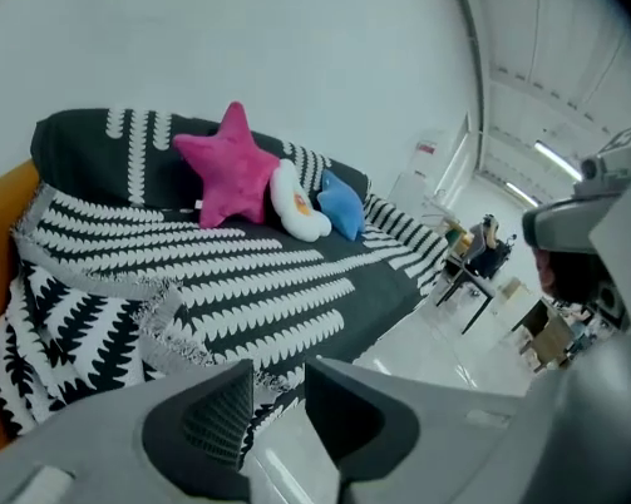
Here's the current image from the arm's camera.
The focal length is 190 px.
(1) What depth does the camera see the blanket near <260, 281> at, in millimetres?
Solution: 365
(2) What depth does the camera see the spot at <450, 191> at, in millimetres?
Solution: 3108
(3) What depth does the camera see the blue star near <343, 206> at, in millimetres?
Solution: 787
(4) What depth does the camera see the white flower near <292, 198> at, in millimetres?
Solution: 613
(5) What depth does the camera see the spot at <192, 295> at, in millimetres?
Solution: 266
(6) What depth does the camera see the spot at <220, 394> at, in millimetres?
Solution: 62
